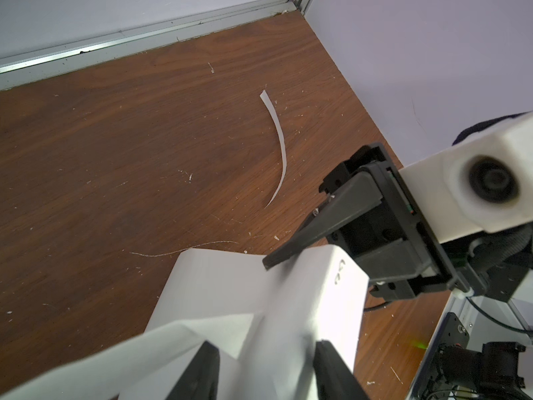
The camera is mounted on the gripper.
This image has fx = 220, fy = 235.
Which way and how far, horizontally and vertically, to line the fingers up with the loose white strip at (273,116), in centimeters? Answer in JSON. Positive means right and down. -> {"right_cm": 1.5, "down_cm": -5.3}
Along the gripper's forward direction, how far do the fingertips have left to the loose white strip at (273,116), in centimeters? Answer in JSON. -> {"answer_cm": 40.5}
